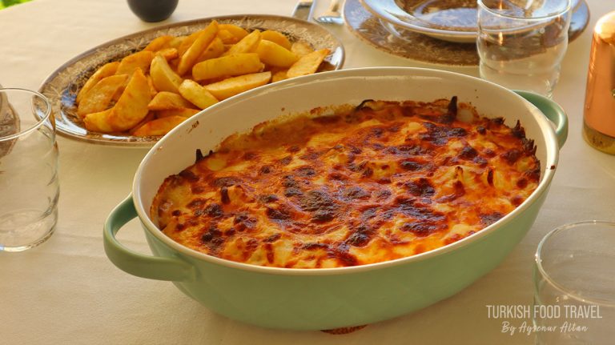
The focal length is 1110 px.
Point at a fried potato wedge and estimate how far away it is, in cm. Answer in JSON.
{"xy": [227, 66], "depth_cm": 101.3}
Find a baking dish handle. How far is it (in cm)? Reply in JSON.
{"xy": [138, 258], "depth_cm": 74.9}
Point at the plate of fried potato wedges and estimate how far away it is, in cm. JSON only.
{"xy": [181, 74], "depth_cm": 104.1}
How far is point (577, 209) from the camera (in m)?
0.887
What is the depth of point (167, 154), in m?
0.865
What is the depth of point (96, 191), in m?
0.958
